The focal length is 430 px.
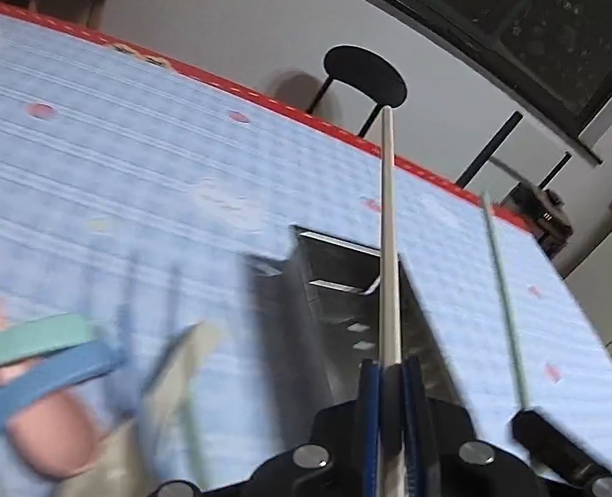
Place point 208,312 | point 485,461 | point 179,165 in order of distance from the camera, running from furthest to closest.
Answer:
1. point 179,165
2. point 208,312
3. point 485,461

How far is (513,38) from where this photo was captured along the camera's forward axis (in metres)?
1.311

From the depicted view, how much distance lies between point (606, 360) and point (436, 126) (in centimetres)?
108.6

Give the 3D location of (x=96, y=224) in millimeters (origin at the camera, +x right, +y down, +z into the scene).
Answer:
(-138, -16, 260)

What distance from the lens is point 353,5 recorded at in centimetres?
111.3

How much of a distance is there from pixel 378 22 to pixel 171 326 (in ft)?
3.916

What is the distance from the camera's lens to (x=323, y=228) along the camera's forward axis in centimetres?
38.8

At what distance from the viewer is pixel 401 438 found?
99mm

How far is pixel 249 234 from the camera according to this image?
1.084ft

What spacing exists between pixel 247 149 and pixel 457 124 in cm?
118.7

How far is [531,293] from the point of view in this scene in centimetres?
51.5

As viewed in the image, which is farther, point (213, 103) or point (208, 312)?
point (213, 103)

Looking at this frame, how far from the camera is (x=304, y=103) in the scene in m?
1.310

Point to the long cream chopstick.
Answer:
[390,265]

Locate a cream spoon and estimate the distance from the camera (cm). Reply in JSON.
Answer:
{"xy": [106, 482], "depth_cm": 14.3}

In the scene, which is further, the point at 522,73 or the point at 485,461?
the point at 522,73

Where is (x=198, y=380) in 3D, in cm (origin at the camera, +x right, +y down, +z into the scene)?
(-5.9, 6.9, 21.9)

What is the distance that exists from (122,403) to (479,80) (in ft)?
4.740

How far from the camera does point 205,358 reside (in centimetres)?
23.1
